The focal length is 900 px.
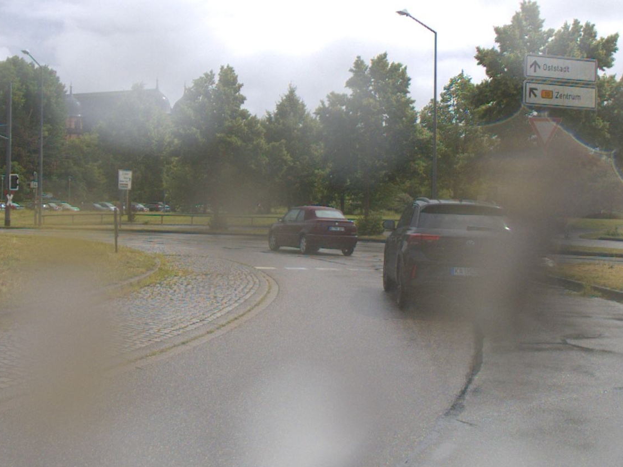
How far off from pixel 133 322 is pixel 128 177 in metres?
45.7

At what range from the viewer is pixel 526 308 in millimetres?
12281

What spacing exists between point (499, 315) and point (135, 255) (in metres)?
8.78

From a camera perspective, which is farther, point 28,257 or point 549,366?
point 28,257

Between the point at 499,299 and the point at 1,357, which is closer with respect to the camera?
the point at 1,357

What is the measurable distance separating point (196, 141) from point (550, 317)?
132 ft

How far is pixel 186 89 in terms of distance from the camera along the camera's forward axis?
52776 mm

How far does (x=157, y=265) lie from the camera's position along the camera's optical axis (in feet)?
54.1

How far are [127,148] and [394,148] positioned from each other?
919 inches

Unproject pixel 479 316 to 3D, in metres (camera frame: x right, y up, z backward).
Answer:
(2.21, -1.05, -12.24)

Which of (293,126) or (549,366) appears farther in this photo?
(293,126)

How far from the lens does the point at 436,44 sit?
21.9 metres

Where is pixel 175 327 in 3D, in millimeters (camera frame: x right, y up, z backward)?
(-1481, -975, -9707)

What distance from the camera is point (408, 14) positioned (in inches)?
1642

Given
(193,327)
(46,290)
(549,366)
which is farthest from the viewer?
(46,290)

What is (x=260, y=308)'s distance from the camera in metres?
12.1

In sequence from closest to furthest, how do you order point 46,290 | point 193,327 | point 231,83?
point 193,327, point 46,290, point 231,83

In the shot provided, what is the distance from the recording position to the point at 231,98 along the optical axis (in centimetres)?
5235

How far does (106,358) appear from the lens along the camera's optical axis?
7826 mm

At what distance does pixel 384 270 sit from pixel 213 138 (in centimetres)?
4076

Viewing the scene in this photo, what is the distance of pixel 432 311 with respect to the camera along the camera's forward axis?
12.4 metres

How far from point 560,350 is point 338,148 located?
123 ft

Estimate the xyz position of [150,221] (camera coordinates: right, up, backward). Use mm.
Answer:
(-11169, 794, -61858)
